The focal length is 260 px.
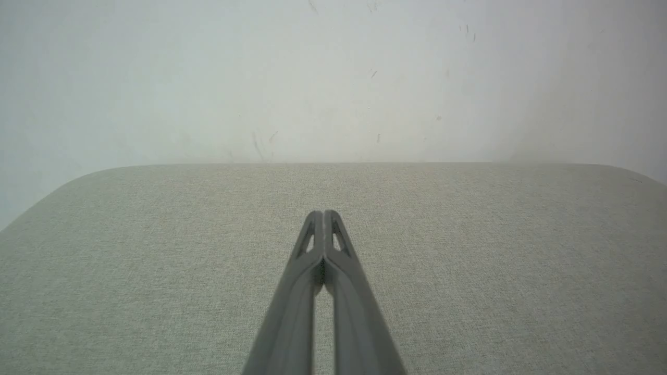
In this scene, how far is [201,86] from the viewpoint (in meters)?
0.500

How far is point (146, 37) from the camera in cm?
44.6

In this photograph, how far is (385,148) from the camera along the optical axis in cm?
59.1

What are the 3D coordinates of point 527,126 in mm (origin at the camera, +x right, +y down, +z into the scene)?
(454, -124, 582)

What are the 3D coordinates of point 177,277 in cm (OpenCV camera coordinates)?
(-13.2, 8.4, 21.9)

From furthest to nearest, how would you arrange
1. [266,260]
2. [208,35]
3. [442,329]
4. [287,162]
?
[287,162], [208,35], [266,260], [442,329]

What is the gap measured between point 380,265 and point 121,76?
0.580 meters

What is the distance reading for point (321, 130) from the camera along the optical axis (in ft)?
1.839

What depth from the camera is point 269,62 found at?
0.484 m

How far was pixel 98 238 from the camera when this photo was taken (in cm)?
26.0

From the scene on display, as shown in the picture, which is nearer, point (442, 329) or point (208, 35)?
point (442, 329)

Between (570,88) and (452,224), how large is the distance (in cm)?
53.1

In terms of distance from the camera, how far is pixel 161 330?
18.0 cm

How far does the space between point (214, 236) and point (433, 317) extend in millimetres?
214

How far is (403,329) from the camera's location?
186 millimetres

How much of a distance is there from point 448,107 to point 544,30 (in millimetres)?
223

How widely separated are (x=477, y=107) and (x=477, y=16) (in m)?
0.177

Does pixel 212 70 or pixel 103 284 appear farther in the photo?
pixel 212 70

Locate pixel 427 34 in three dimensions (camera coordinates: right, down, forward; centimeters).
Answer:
(17.8, -27.2, 47.0)

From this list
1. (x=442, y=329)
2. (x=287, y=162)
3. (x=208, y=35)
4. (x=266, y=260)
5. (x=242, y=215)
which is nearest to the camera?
(x=442, y=329)

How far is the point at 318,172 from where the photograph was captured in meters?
0.394

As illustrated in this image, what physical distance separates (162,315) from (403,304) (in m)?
0.185

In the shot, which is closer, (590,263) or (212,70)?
(590,263)
